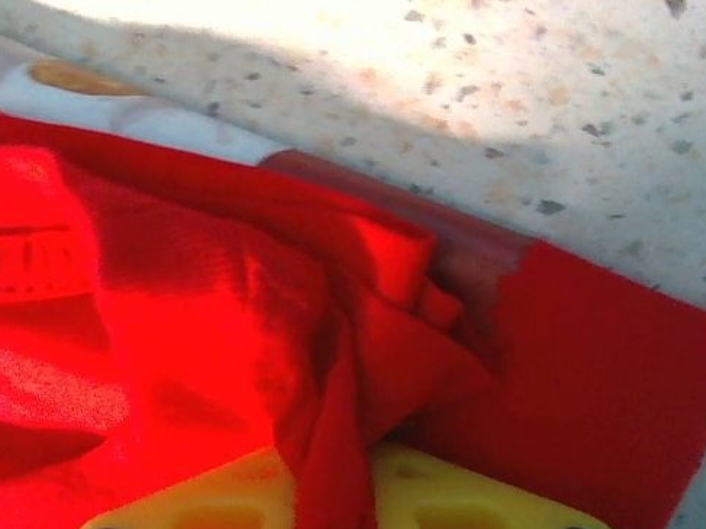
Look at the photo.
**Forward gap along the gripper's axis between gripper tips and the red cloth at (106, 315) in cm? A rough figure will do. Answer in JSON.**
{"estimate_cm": 1}

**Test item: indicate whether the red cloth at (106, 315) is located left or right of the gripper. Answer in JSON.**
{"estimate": "left"}

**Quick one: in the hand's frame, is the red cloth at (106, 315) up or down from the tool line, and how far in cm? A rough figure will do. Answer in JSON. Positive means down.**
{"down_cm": -2}

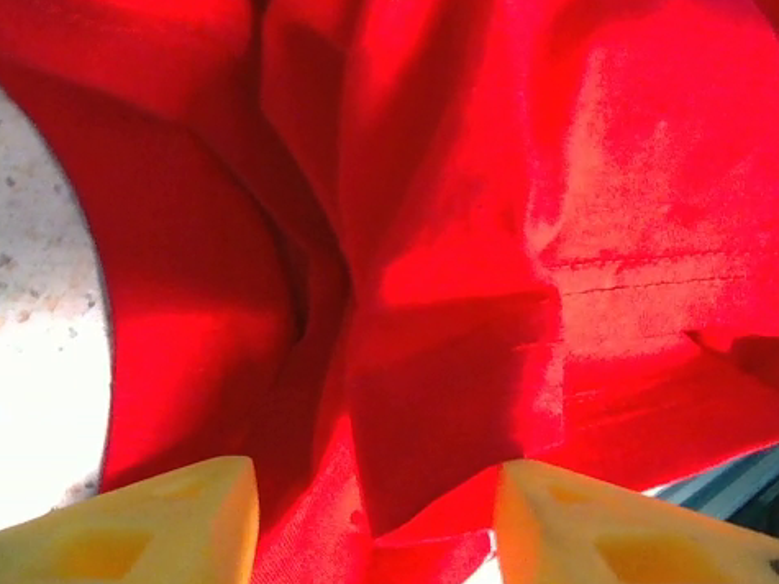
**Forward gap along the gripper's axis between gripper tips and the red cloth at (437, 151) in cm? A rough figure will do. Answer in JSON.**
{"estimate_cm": 2}

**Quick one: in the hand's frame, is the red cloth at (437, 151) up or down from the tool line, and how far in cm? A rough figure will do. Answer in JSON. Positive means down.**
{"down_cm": -4}

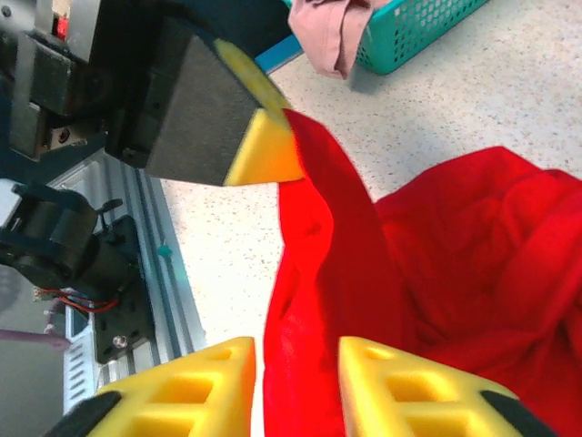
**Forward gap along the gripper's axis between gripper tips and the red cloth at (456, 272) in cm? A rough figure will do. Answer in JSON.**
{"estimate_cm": 16}

